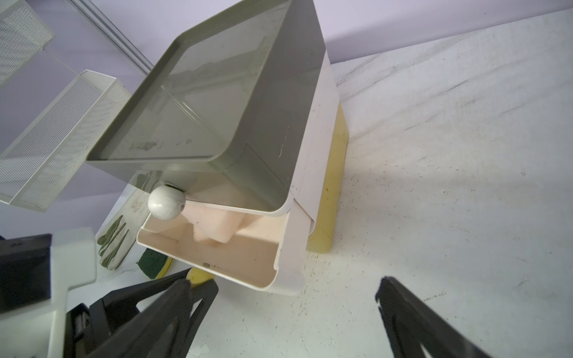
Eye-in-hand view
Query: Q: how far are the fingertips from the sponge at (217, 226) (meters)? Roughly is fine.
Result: roughly 0.13 m
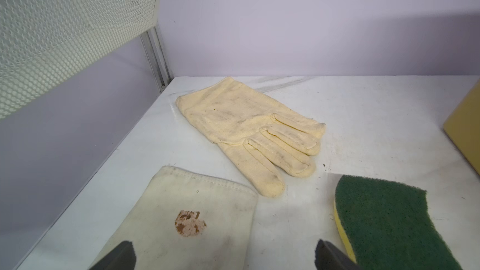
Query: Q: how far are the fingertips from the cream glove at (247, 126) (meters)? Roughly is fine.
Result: roughly 0.20 m
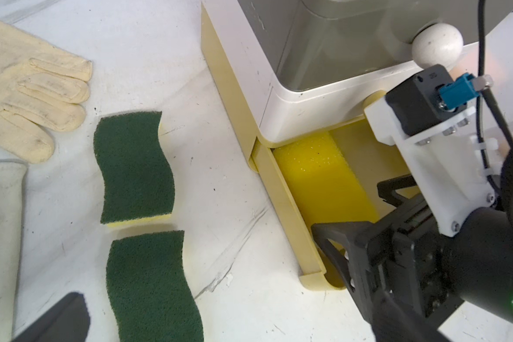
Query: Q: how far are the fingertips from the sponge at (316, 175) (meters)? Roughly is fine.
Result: roughly 0.24 m
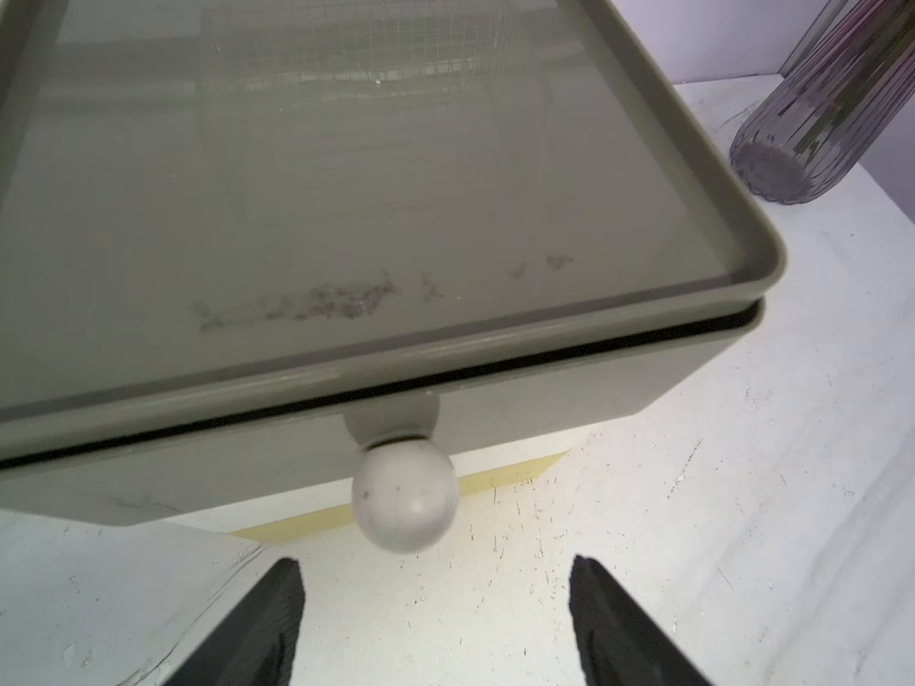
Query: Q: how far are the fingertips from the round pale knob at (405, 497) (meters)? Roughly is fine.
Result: roughly 0.02 m
